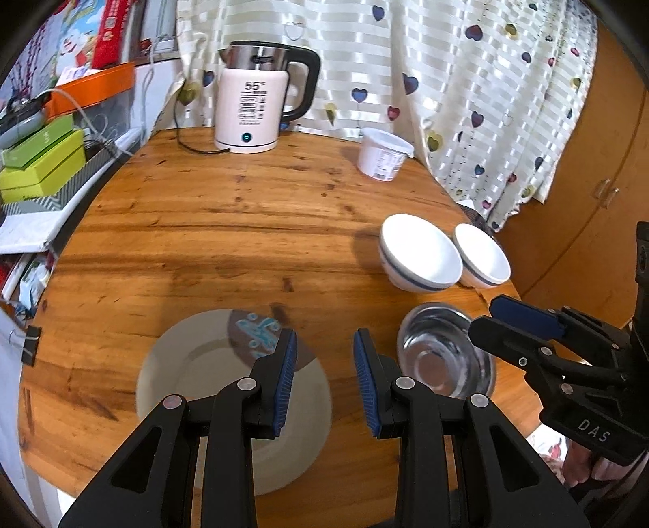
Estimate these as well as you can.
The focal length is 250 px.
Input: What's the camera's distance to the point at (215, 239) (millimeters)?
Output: Around 289 mm.
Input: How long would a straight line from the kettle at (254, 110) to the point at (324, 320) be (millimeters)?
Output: My estimate is 403 mm.
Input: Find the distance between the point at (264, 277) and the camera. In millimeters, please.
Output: It's about 270 mm away.
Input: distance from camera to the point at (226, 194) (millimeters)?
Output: Roughly 351 mm from the viewpoint.
